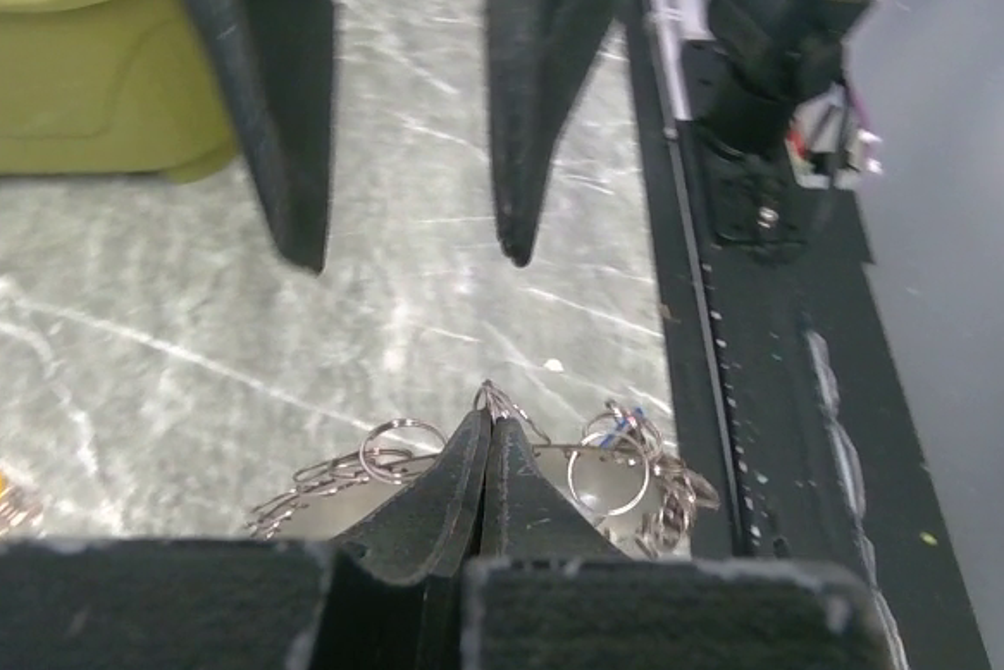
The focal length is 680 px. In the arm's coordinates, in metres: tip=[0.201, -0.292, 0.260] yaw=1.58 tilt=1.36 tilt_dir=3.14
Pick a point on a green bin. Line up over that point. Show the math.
Green bin: at (95, 81)
Where the gripper would land: (500, 592)
Error right in the picture: about -0.232 m
Error up in the picture: about 0.249 m
Picture right, in the arm's axes = (cos(yaw), sin(yaw)) = (cos(1.58), sin(1.58)) = (-0.009, 1.000)
Picture up, in the arm's axes = (-sin(yaw), cos(yaw)) = (-1.000, -0.009)
Move = error right * picture right + error up * picture up = -0.232 * (-0.009, 1.000) + 0.249 * (-1.000, -0.009) = (-0.247, -0.234) m
New position = tip + move = (0.201, -0.292) + (-0.247, -0.234) = (-0.046, -0.526) m
Length of the move = sqrt((-0.247)^2 + (-0.234)^2) = 0.340 m
Lined up before the move (within 0.02 m)? 0.340 >= 0.02, so no
